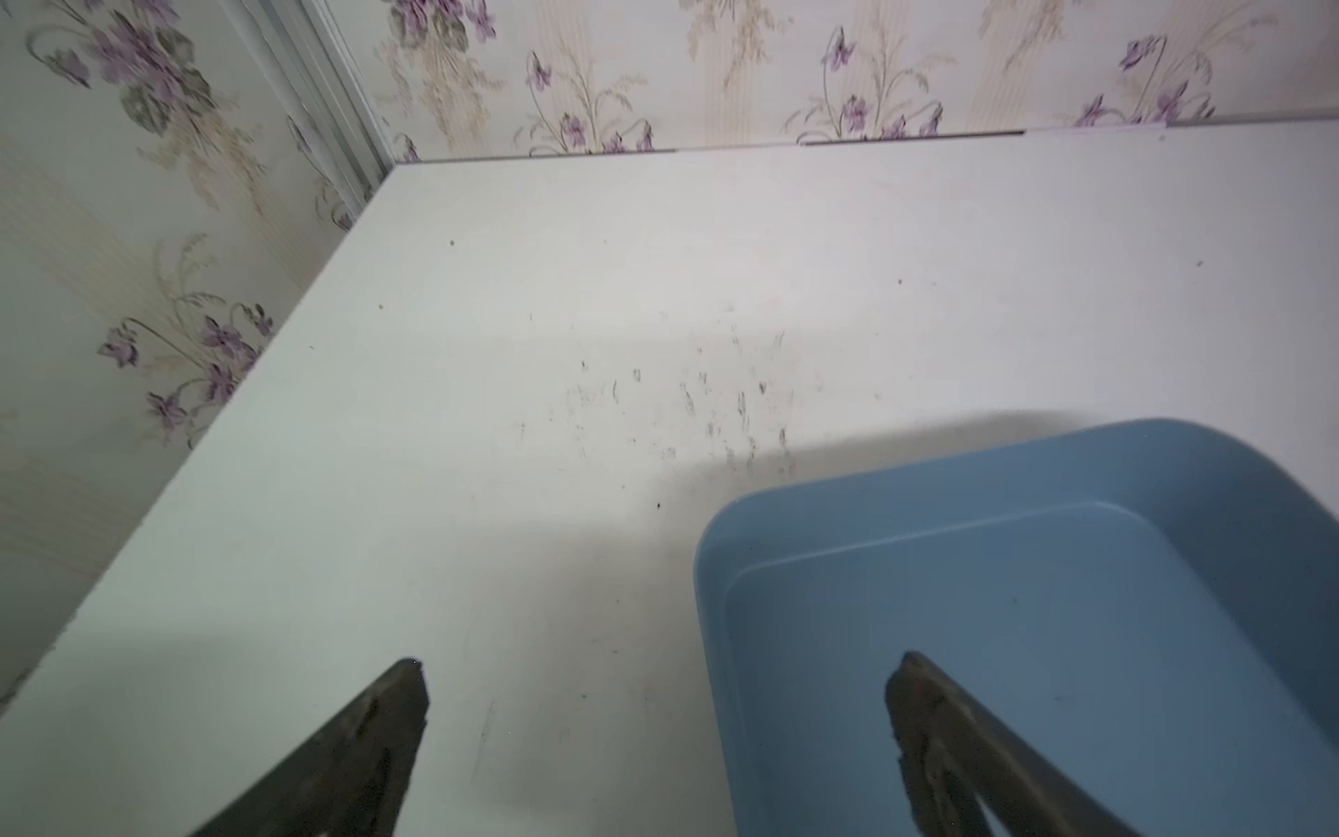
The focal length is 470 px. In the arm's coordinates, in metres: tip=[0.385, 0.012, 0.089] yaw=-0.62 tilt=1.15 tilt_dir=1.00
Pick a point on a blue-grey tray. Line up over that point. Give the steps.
Blue-grey tray: pixel (1015, 579)
Going straight down, the gripper lands at: (683, 732)
Gap right in the picture ≈ 0.122 m
Gap up in the picture ≈ 0.043 m
Picture right, in the arm's axes = (cos(yaw), sin(yaw)) = (cos(-0.62), sin(-0.62)) = (0.814, -0.581)
Picture up, in the arm's axes = (-sin(yaw), cos(yaw)) = (0.581, 0.814)
Move = gap right × picture right + gap up × picture up = 0.122 × (0.814, -0.581) + 0.043 × (0.581, 0.814) = (0.124, -0.036) m
New position = tip + move = (0.385, 0.012) + (0.124, -0.036) = (0.509, -0.024) m
Distance to move = √(0.124² + (-0.036)²) = 0.129 m
Lined up already (within 0.02 m)? 0.129 ≥ 0.02, so no
